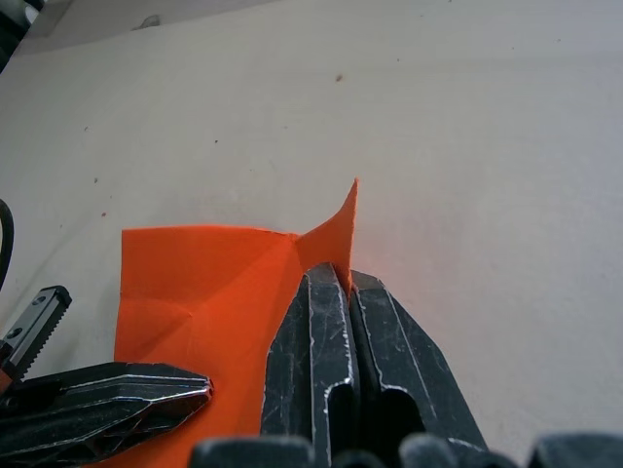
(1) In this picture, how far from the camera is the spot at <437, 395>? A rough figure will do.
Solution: Roughly 60 millimetres.
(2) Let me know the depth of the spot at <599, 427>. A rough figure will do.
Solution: The spot at <599, 427> sits about 88 millimetres away.
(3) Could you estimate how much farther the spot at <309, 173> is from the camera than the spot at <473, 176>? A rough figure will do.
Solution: by 34 millimetres
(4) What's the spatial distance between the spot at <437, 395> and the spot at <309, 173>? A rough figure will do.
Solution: About 115 millimetres, straight-line.
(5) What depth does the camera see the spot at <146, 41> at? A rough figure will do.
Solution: It's 292 millimetres away.
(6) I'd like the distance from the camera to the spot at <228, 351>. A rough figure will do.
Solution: Somewhere near 141 millimetres.
